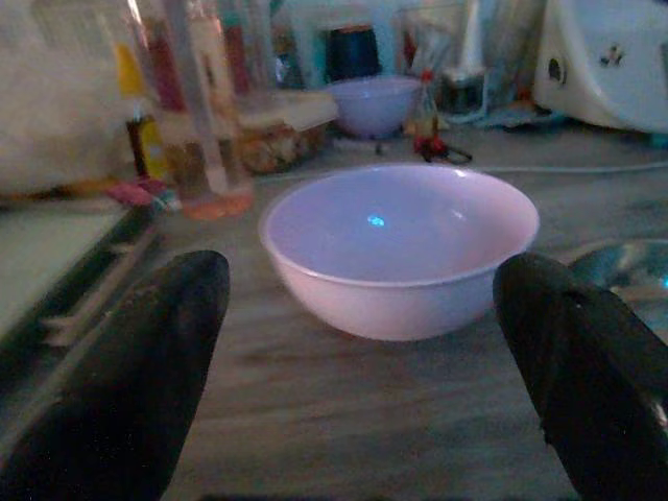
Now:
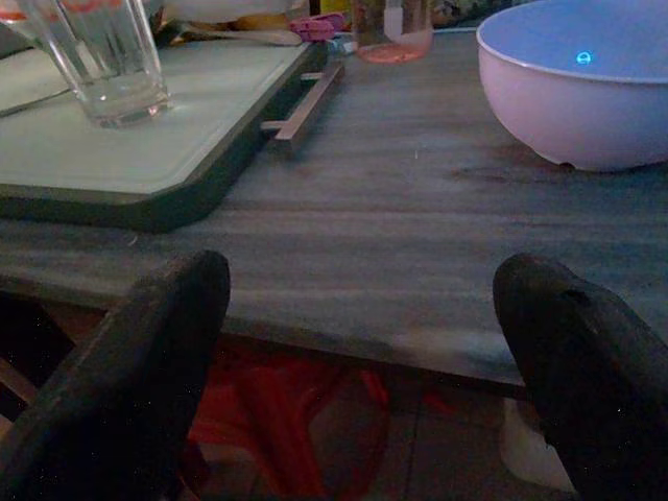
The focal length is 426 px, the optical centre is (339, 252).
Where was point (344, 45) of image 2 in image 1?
[170, 203]
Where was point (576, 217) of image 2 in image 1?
[369, 398]
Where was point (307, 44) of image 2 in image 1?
[126, 211]
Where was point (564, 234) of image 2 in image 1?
[355, 424]
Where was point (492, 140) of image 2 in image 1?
[297, 307]
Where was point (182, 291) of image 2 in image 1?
on the gripper
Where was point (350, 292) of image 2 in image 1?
out of view
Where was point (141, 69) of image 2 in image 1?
out of view
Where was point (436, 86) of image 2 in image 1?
[255, 243]
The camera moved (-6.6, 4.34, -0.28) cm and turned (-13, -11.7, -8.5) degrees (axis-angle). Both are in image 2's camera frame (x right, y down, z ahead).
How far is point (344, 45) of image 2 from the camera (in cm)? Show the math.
In image 1: (170, 203)
Lens distortion: small
Without the rotation = (170, 203) rotated by (13, 11.7, 8.5) degrees = (274, 88)
Disparity in x = 274 − 344 = -70 px
Pixels from centre = 274 − 339 = -65 px
Depth = (focal length × move right − pixels from centre × move ahead) ÷ disparity = (426 × (-6.6) − (-65) × (-0.28)) ÷ (-70) = (-2811.6 − 18.2) ÷ (-70) = -2829.8 ÷ (-70) = 40.4 cm
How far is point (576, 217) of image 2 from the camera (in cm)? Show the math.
In image 1: (369, 398)
Lens distortion: small
Without the rotation = (369, 398) rotated by (13, 11.7, 8.5) degrees = (440, 308)
Disparity in x = 440 − 576 = -136 px
Pixels from centre = 440 − 339 = 101 px
Depth = (focal length × move right − pixels from centre × move ahead) ÷ disparity = (426 × (-6.6) − 101 × (-0.28)) ÷ (-136) = (-2811.6 − (-28.28)) ÷ (-136) = -2783.32 ÷ (-136) = 20.5 cm
